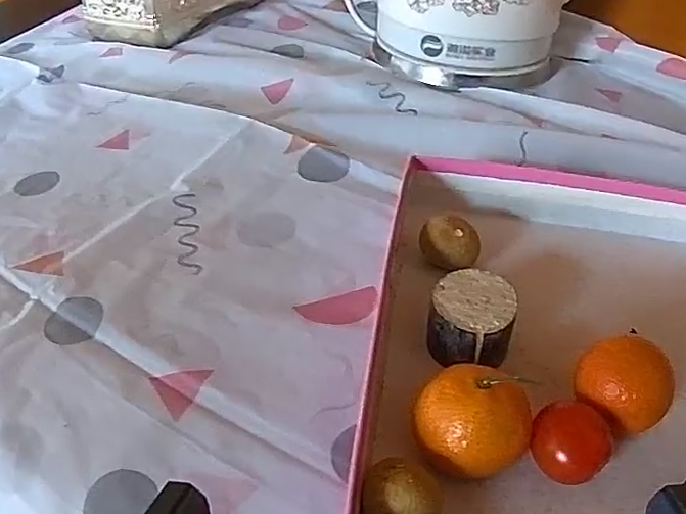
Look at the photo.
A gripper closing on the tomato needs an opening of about 1.2 inches.
